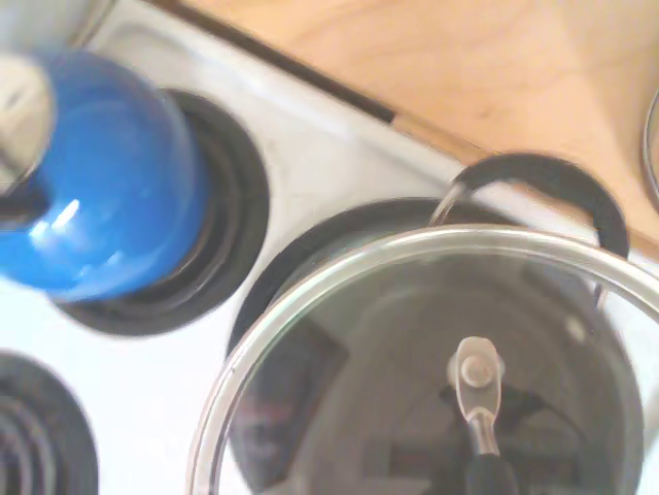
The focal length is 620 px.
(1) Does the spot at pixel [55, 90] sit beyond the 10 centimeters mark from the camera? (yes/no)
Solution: yes
